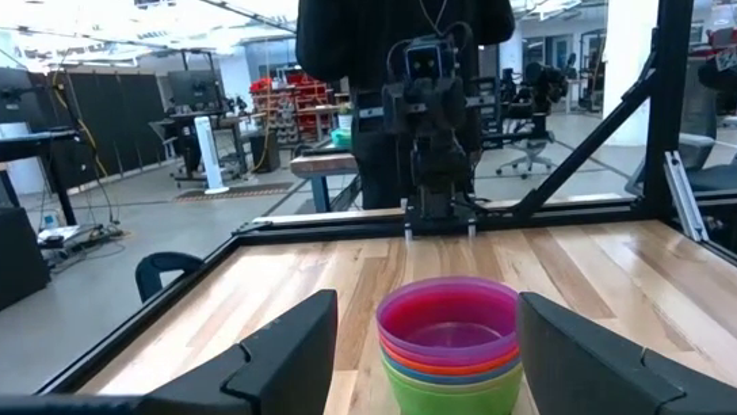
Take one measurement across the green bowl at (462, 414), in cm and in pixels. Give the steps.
Physical size ≈ 8.9 cm
Edge pixels: (396, 396), (514, 403)
Apparent size = √((514 − 396)² + (403 − 396)²) = 118 px
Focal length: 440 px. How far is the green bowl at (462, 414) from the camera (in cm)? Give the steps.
Distance from the camera = focal length × physical size ÷ apparent size = 440 × 8.9 ÷ 118 = 33.2 cm
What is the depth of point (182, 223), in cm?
423.5
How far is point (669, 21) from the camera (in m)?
0.626
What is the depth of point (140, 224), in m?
4.359
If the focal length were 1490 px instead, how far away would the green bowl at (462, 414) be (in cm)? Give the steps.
Distance from the camera = focal length × physical size ÷ apparent size = 1490 × 8.9 ÷ 118 = 112.4 cm
